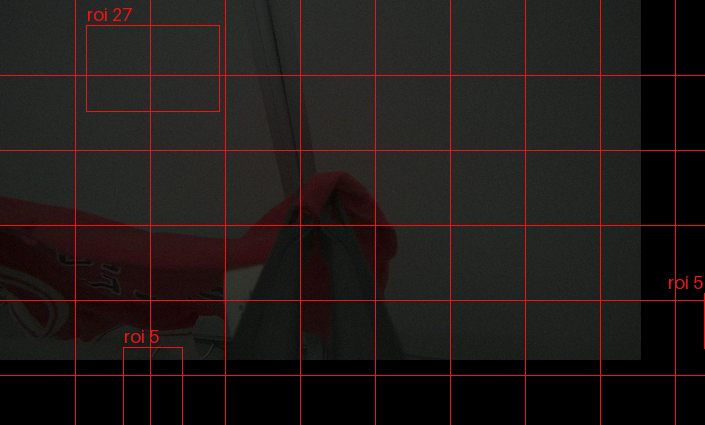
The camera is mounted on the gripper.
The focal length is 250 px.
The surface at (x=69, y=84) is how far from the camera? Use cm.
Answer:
approx. 44.0 centimeters
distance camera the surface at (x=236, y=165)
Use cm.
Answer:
approx. 44.7 centimeters
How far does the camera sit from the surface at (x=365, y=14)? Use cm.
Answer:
approx. 33.2 centimeters
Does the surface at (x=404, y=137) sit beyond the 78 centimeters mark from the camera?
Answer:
no
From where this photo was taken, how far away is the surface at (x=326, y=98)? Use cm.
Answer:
approx. 37.9 centimeters
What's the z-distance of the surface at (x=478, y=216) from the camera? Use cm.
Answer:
approx. 41.1 centimeters
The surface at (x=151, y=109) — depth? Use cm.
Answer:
approx. 43.3 centimeters
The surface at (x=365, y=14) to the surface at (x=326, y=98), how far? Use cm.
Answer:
approx. 12.3 centimeters
